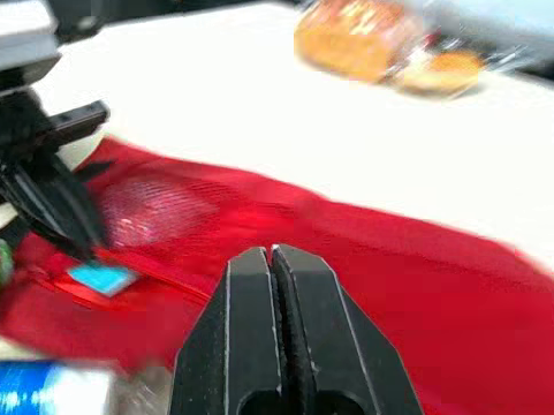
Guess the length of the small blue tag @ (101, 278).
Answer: 3.2 centimetres
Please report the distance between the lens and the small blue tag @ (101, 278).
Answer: 22.1 centimetres
